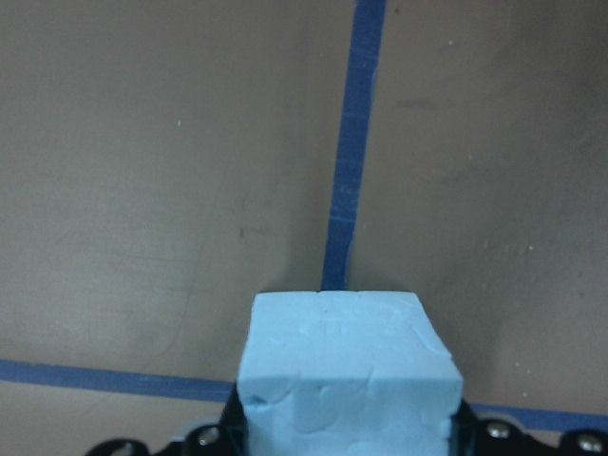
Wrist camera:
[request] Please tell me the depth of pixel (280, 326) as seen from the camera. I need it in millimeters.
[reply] 135 millimeters
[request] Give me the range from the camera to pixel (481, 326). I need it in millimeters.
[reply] 171 millimeters
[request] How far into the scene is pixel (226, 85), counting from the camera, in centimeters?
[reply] 15.0 centimeters
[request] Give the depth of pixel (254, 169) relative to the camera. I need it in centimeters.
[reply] 15.7 centimeters
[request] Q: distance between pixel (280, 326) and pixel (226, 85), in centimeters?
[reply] 8.2 centimeters
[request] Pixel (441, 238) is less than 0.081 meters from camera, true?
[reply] no
